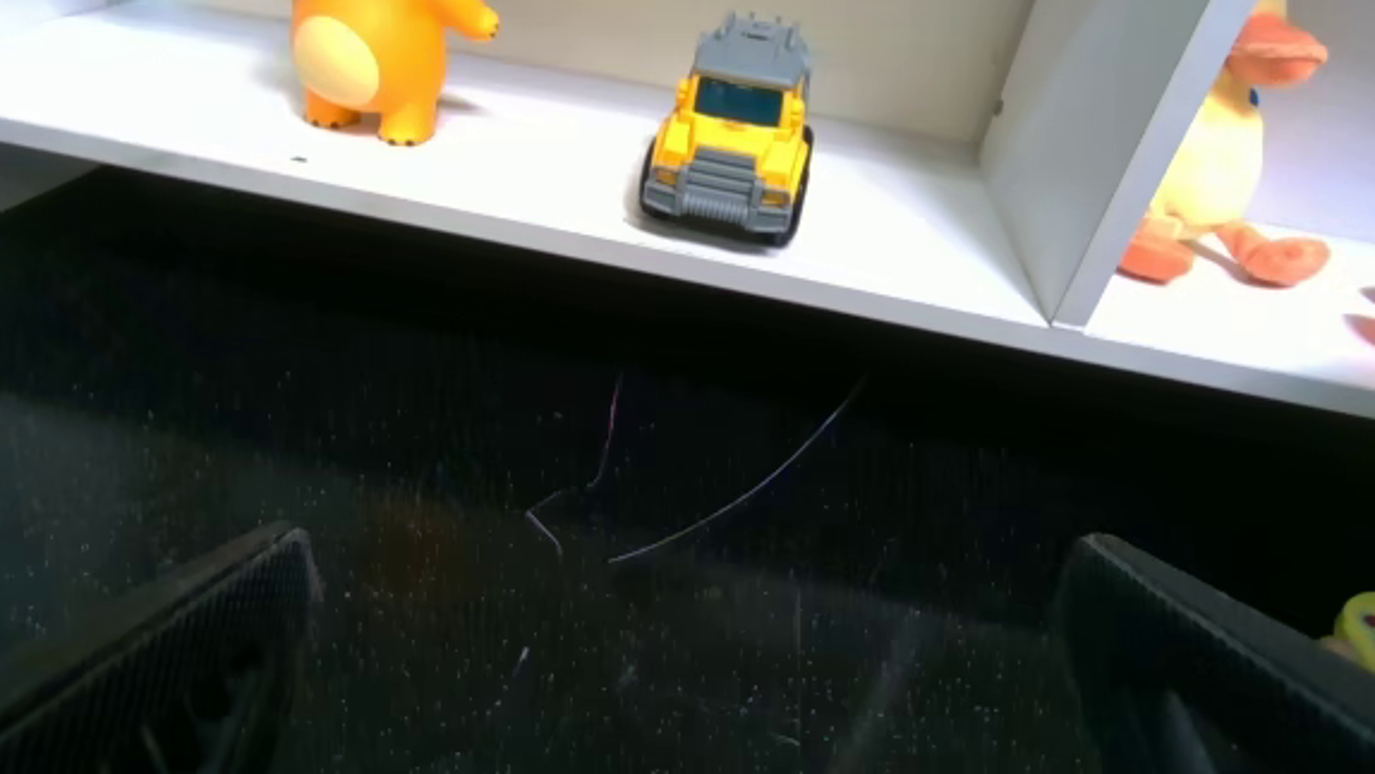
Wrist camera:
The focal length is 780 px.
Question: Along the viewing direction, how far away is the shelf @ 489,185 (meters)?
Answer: Estimated at 0.322 meters.

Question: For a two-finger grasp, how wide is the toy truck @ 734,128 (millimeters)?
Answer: Roughly 53 millimeters.

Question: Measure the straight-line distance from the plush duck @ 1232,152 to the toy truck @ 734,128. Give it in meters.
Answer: They're about 0.218 meters apart.

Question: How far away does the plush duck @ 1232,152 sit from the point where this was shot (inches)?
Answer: 12.7 inches, roughly.

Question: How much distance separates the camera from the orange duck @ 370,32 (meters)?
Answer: 0.309 meters.

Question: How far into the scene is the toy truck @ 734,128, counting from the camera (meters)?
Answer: It's roughly 0.284 meters from the lens.

